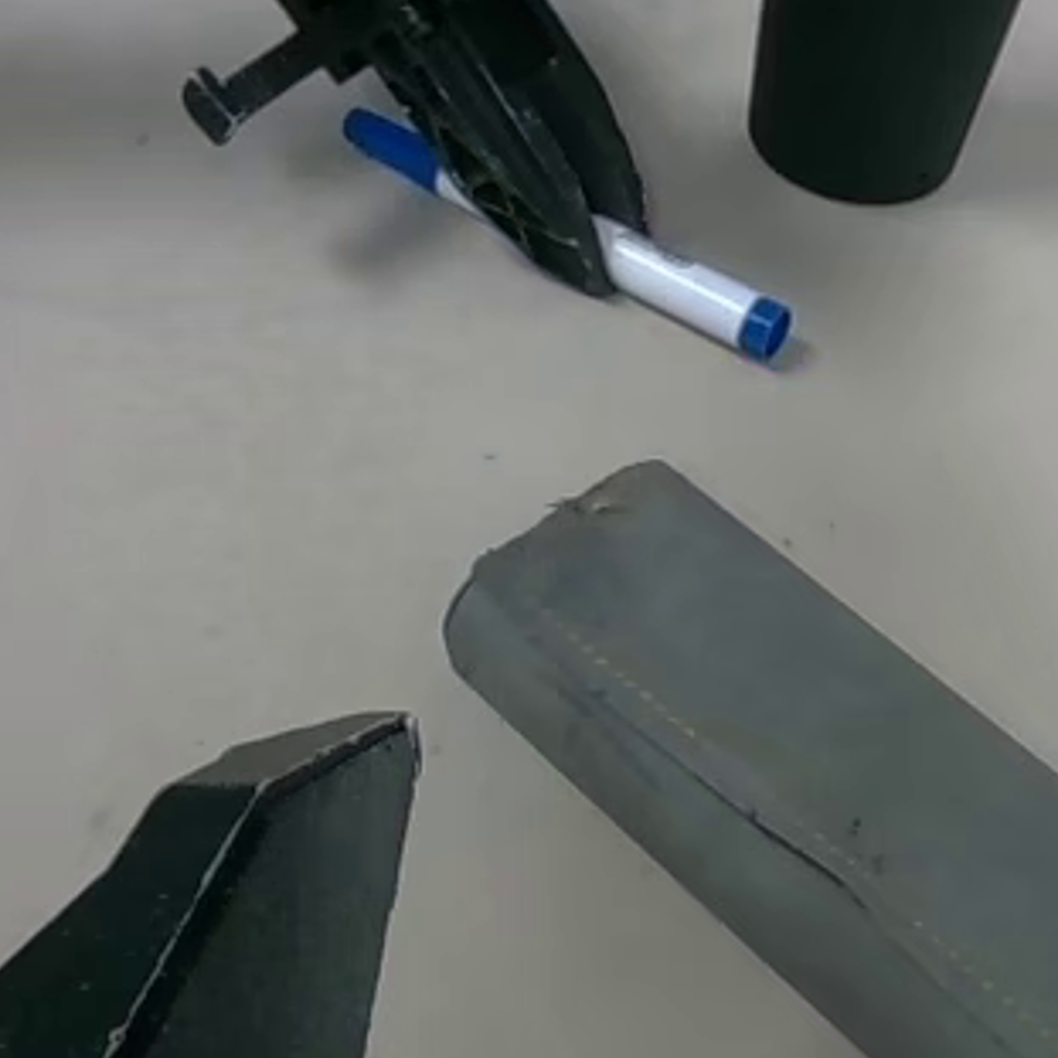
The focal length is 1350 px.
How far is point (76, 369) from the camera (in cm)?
28.2
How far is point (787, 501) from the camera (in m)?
0.283
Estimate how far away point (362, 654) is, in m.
0.249
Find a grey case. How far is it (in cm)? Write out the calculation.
Location: (872, 865)
Opposite edges: (772, 972), (983, 714)
Size in pixels = √((983 − 772)² + (972 − 714)²) = 333 px
Physical size ≈ 5.5 cm
Distance from the camera = focal length × physical size / size in pixels = 1350 × 5.5 / 333 = 22.3 cm
